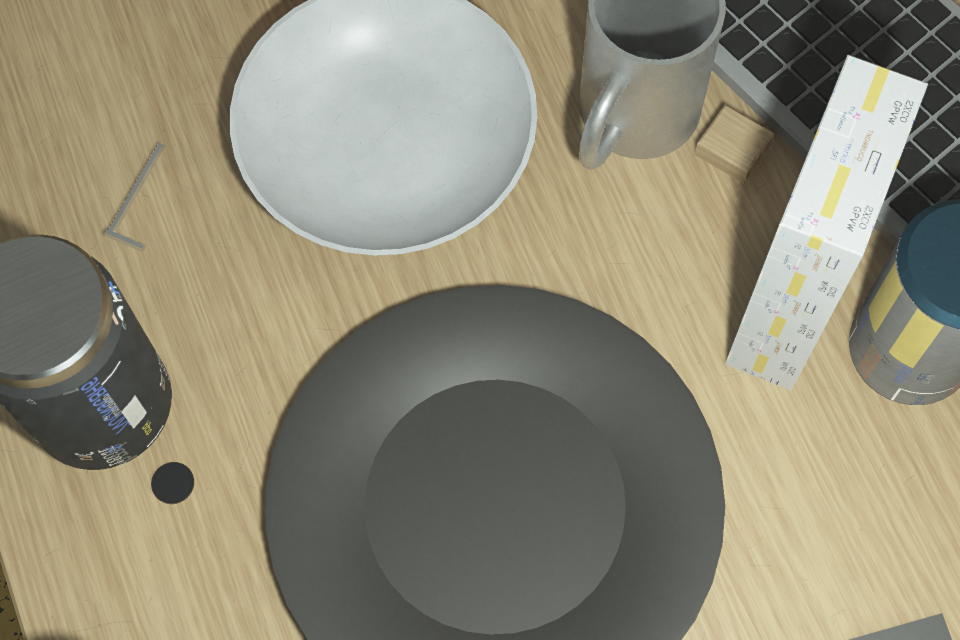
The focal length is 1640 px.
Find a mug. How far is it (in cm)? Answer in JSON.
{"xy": [644, 86], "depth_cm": 83.9}
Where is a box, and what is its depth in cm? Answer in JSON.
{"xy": [827, 220], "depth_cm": 70.1}
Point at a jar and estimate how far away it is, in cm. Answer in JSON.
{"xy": [76, 356], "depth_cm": 72.6}
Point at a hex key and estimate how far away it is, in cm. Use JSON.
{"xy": [129, 202], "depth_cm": 90.7}
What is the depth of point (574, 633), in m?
0.817
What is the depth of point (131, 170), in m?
0.918
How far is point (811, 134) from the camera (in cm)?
90.5
